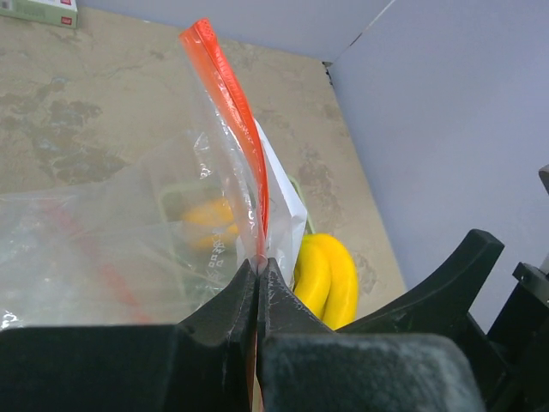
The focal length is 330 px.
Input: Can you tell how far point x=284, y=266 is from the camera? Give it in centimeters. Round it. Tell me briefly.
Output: Relative to the camera, point x=284, y=266 sits at a depth of 15 cm.
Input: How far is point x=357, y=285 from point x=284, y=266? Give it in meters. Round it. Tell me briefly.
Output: Measured point to point, point x=357, y=285 and point x=284, y=266 are 0.27 m apart.
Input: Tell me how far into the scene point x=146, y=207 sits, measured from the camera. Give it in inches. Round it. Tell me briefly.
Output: From the lens, point x=146, y=207 is about 17 in away.
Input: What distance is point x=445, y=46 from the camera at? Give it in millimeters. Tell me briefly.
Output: Looking through the camera, point x=445, y=46 is about 620 mm away.
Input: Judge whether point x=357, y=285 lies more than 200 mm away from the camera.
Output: Yep.
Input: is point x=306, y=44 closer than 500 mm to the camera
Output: Nope.
